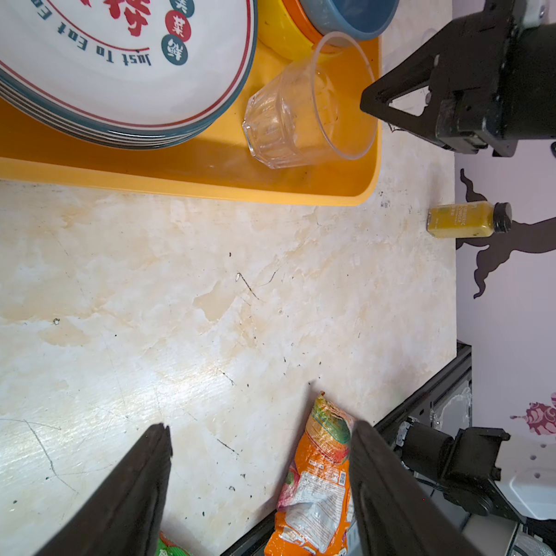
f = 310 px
Set the gripper width for the small bottle: how wide is it in mm?
50 millimetres
Determine whether the yellow bowl at 281,33 or the white plate at 154,84 is closer to the camera.
the white plate
Guess how far the orange snack bag is from the lens. [mm]
325 millimetres
